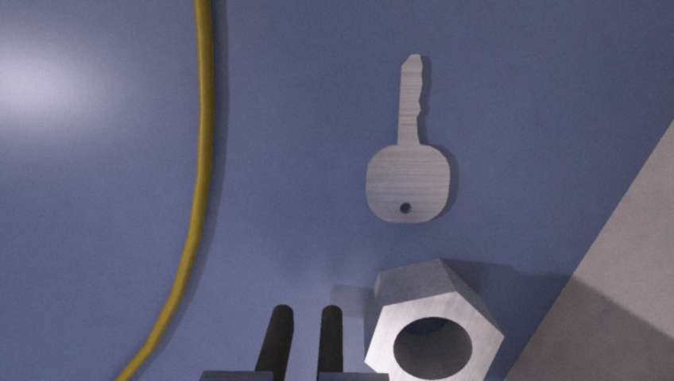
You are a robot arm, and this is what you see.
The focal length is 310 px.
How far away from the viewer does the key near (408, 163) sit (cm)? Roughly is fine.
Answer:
10
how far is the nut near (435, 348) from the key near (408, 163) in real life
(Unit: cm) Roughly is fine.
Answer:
7
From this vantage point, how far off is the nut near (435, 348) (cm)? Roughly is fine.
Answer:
11
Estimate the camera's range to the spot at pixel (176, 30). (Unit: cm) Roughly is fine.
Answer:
10
